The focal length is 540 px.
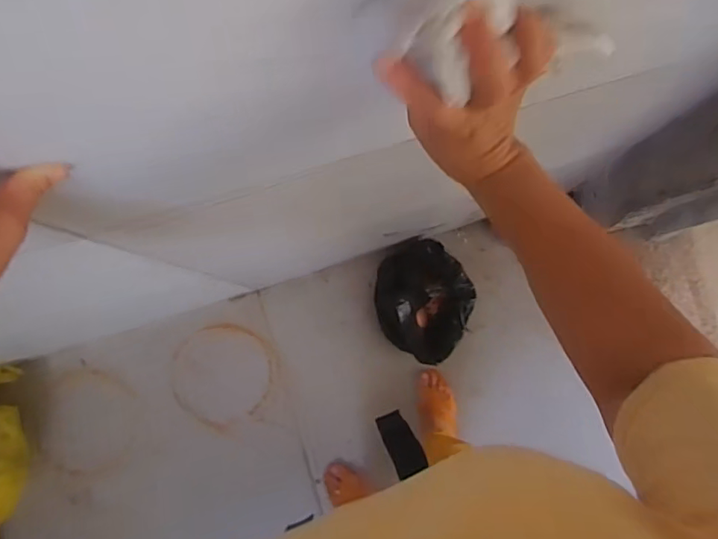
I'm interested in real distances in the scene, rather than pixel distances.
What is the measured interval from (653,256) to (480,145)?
112.6cm

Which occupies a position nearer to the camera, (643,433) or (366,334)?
(643,433)

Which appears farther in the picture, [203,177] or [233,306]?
[233,306]

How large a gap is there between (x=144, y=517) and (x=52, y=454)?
25.1cm

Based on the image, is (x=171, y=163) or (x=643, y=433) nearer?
(x=643, y=433)

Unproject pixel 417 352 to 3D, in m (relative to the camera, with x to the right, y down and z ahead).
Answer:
(0.136, 0.189, 1.223)

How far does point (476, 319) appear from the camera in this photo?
128.4 centimetres

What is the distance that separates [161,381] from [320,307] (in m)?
0.404

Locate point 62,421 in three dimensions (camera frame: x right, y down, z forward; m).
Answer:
(-0.667, 0.345, 1.306)

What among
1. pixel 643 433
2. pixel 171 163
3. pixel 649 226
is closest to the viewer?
pixel 643 433

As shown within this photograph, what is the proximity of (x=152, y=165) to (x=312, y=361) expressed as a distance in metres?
0.842

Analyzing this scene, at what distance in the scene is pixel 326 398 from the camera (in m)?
1.304

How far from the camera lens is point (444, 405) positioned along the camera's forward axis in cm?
125.8

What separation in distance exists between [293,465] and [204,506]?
0.218m

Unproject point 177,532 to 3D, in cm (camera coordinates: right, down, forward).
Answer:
(-40.7, 59.7, 128.0)

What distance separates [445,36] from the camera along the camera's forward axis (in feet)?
0.893

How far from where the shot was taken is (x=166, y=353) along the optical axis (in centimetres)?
130.6

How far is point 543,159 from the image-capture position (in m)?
1.203

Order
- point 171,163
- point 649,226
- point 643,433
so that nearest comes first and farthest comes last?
point 643,433 < point 171,163 < point 649,226

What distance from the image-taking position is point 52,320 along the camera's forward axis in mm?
1288

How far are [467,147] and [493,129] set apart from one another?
21mm

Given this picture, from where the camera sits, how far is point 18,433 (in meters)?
1.169

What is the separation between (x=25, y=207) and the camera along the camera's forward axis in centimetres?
36.1
